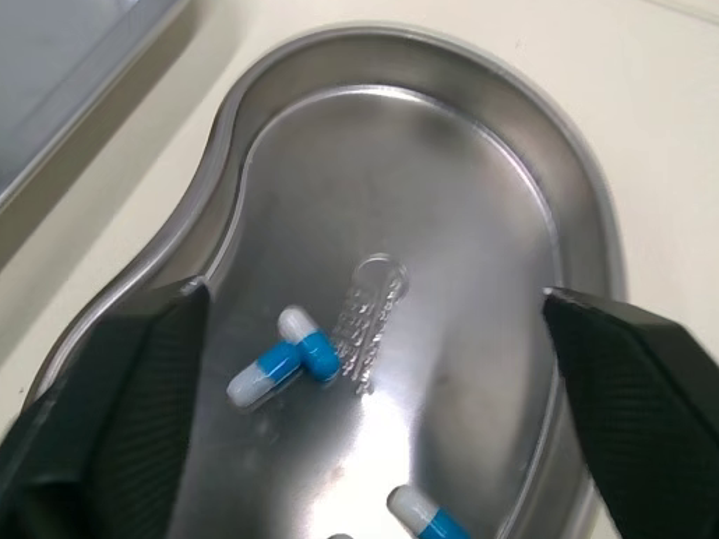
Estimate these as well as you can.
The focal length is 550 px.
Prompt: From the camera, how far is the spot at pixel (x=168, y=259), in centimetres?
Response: Approximately 13.4cm.

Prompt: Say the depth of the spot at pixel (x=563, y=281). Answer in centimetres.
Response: Close to 16.1cm.

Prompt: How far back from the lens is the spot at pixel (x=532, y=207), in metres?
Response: The camera is 0.174m from the spot at pixel (x=532, y=207).

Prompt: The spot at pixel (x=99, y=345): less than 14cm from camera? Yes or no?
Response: yes

